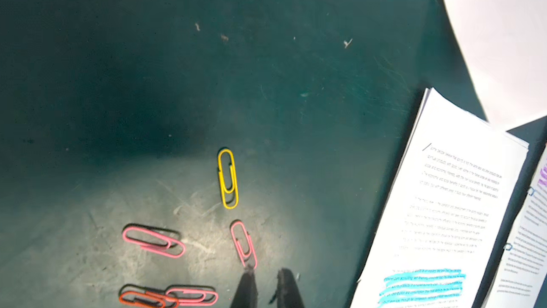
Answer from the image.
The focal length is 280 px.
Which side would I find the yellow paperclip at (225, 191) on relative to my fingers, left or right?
Left.
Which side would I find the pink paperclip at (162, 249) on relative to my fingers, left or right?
Left.
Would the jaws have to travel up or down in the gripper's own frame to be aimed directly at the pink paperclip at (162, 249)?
Down.
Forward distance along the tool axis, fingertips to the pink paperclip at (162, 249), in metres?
0.029 metres.
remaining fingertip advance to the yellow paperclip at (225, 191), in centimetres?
4.8 centimetres.
